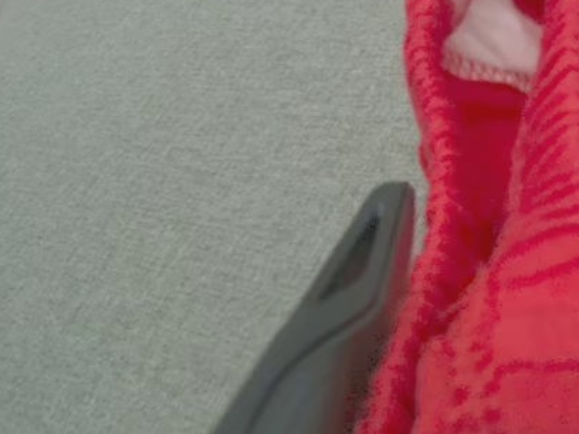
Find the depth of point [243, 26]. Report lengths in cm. 29.0 centimeters
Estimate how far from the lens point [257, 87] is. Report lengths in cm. 25.5 centimeters
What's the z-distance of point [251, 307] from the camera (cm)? 19.5 centimeters
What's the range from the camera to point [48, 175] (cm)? 30.0 centimeters
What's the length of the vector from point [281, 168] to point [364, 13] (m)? 0.069 meters
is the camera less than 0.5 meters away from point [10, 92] yes
